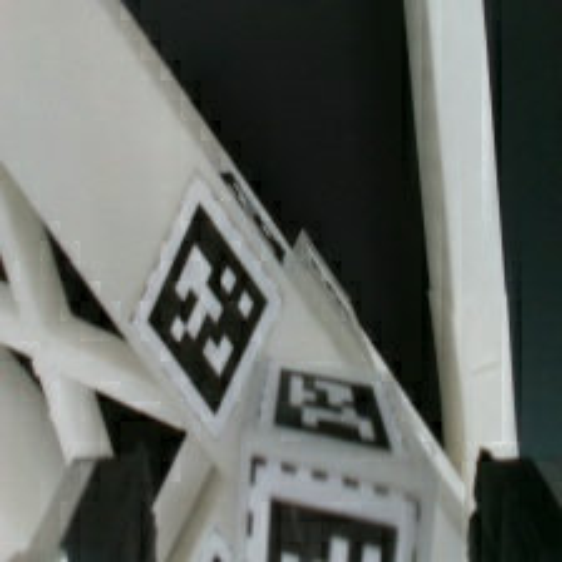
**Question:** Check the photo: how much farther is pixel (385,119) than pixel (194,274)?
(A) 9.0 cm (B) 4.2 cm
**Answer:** A

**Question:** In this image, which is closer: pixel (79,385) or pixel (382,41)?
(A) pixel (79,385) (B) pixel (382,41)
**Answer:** A

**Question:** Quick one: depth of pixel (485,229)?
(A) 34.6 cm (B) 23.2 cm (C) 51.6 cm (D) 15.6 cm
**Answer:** D

